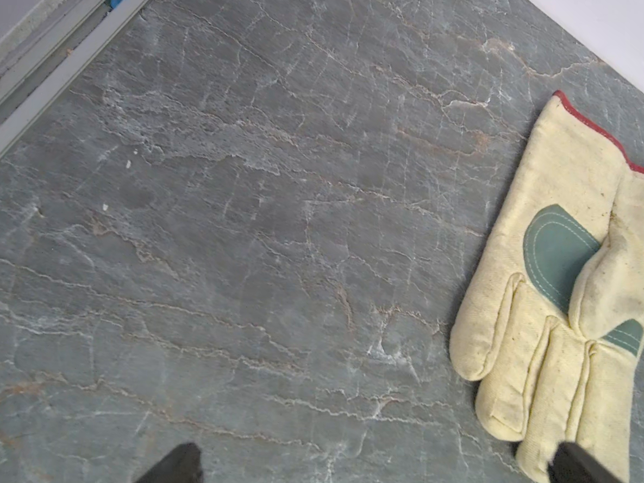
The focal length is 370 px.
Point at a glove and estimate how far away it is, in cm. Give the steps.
Location: (551, 325)
Opposite edges: (527, 475), (589, 120)
Size in pixels = sqrt((589 - 527)^2 + (475 - 120)^2) = 360 px
Physical size ≈ 24.8 cm
Depth = focal length * physical size / size in pixels = 370 * 24.8 / 360 = 25.5 cm
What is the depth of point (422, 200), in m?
0.243
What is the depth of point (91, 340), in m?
0.169
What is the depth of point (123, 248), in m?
0.181
